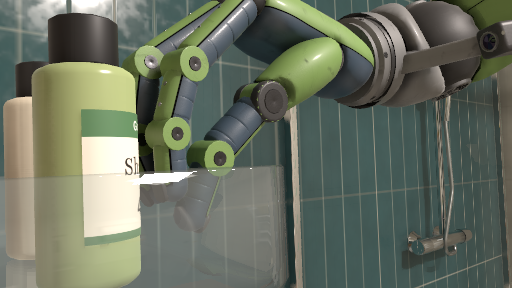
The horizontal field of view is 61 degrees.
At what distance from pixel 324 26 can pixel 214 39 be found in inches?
2.92

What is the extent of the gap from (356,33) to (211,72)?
628 millimetres

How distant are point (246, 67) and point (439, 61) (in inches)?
27.49

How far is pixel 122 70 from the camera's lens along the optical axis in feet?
0.46

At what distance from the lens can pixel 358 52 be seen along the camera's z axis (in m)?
0.26

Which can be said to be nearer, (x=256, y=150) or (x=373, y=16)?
(x=373, y=16)

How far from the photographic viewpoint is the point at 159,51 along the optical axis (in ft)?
0.67

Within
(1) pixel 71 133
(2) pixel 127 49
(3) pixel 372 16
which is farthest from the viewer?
(2) pixel 127 49

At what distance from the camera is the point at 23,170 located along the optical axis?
18.4cm

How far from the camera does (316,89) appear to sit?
0.23 metres

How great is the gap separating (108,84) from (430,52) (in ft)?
0.70

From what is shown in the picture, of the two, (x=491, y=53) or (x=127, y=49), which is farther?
(x=127, y=49)

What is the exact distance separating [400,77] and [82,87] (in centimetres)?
21.6

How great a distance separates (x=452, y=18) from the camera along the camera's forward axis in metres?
0.32

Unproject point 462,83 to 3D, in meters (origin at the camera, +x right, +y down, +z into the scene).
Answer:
(0.157, -0.046, 0.332)

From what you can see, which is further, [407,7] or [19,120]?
[407,7]

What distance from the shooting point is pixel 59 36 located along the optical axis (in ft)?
0.44

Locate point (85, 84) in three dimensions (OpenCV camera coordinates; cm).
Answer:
(-5.1, -1.8, 13.0)

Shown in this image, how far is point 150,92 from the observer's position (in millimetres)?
199

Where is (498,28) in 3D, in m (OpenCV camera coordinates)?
(0.136, -0.065, 0.245)

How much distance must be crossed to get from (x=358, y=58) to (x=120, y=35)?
0.60 metres

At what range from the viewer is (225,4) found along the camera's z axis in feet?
0.69

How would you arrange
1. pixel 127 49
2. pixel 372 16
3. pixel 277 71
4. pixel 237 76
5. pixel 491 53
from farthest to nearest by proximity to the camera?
pixel 237 76 → pixel 127 49 → pixel 372 16 → pixel 491 53 → pixel 277 71
